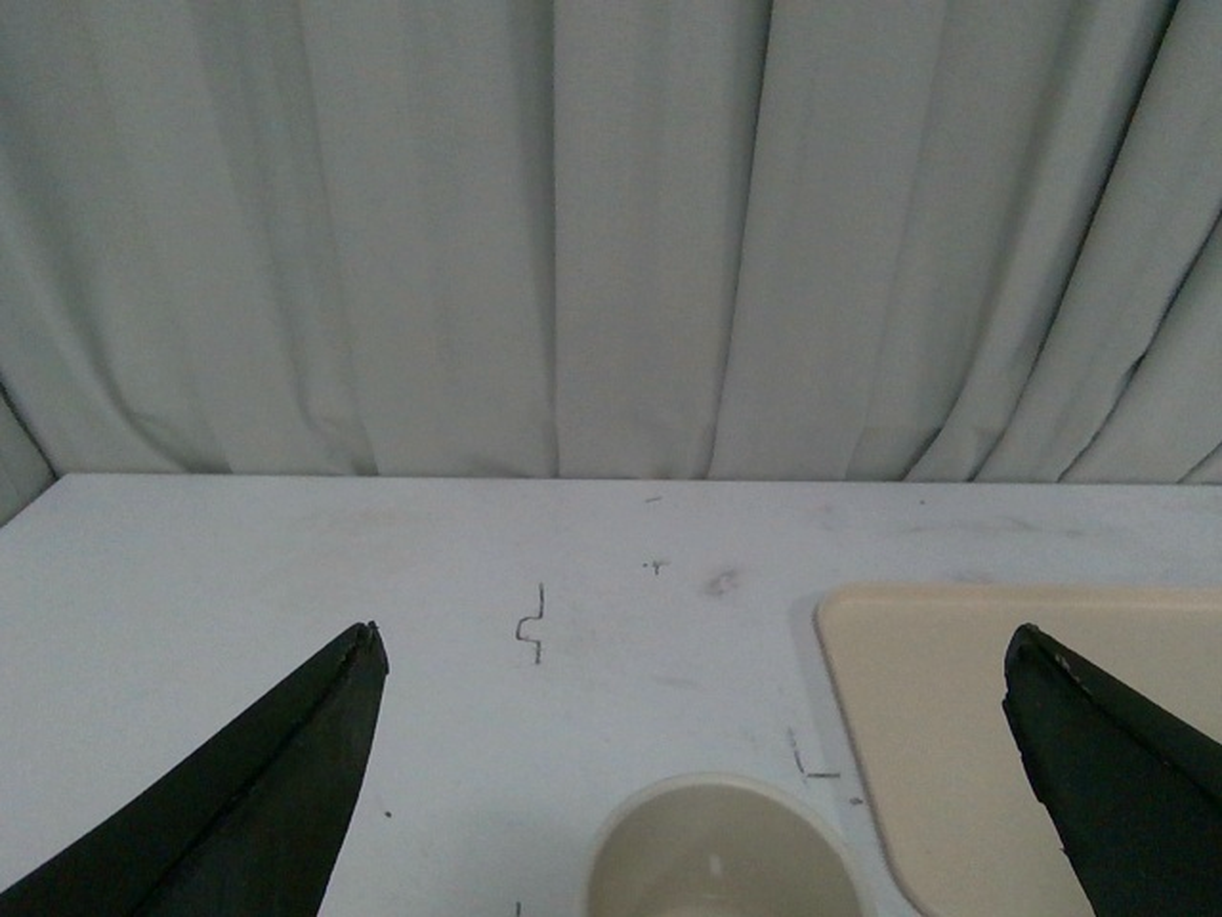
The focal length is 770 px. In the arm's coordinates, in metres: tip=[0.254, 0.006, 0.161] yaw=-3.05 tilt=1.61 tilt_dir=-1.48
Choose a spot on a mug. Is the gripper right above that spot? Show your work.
Mug: pixel (716, 862)
Going straight down, the gripper lands: below the image
Gap right in the image ≈ 0.041 m
Gap up in the image ≈ 0.111 m
Image right, in the arm's axes = (cos(yaw), sin(yaw)) = (cos(-3.05), sin(-3.05)) = (-0.996, -0.091)
Image up, in the arm's axes = (-sin(yaw), cos(yaw)) = (0.091, -0.996)
Move = gap right × image right + gap up × image up = 0.041 × (-0.996, -0.091) + 0.111 × (0.091, -0.996) = (-0.031, -0.114) m
New position = tip + move = (0.254, 0.006) + (-0.031, -0.114) = (0.223, -0.108) m
Length of the move = √((-0.031)² + (-0.114)²) = 0.118 m
Lined up (within 0.02 m)? 0.118 ≥ 0.02, so no
